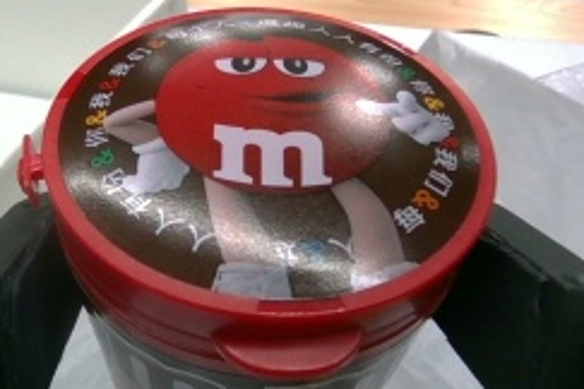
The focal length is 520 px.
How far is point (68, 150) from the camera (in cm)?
7.6
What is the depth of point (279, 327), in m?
0.06
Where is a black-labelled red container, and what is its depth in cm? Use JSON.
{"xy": [263, 164], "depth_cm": 7.3}
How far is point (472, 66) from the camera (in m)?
0.31
